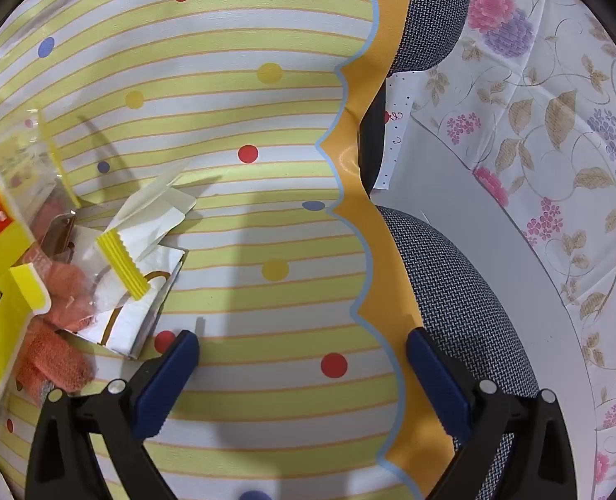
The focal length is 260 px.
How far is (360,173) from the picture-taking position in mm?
178

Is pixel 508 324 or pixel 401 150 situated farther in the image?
pixel 401 150

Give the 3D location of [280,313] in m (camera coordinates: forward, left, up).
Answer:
(0.106, 0.011, -0.027)

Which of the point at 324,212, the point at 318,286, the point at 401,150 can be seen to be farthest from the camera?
the point at 401,150

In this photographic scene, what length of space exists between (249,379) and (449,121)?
18.54 inches

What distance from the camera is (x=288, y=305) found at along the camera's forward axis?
10.8 cm

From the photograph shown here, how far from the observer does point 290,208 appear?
0.481 ft

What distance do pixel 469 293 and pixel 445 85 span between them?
1.337 feet

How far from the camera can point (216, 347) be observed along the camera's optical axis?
93 millimetres

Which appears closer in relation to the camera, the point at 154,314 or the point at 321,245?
the point at 154,314

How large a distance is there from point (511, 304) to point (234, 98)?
0.443 meters

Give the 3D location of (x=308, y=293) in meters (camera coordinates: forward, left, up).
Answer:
(0.113, 0.000, -0.019)

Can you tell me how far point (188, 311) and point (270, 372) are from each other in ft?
0.145

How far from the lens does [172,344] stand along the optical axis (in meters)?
0.079

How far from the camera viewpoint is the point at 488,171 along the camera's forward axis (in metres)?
0.312

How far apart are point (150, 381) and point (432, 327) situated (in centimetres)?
11.5

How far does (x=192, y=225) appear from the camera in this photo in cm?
13.0

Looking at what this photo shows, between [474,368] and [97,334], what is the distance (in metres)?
0.167

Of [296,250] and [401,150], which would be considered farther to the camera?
[401,150]

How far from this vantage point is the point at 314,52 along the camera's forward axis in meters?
0.111

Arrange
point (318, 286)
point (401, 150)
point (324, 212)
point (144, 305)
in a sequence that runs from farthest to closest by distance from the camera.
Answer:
point (401, 150) > point (324, 212) > point (318, 286) > point (144, 305)

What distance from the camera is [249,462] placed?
66 millimetres

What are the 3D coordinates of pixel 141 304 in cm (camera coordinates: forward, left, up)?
(8.9, 7.0, -2.2)
